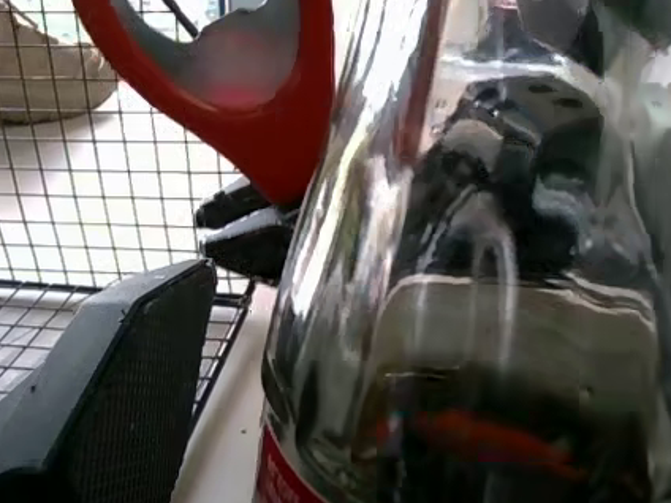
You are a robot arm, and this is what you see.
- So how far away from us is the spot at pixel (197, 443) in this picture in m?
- Around 0.203m.
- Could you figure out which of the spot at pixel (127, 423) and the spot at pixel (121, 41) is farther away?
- The spot at pixel (121, 41).
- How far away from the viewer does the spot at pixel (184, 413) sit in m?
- Around 0.083m.
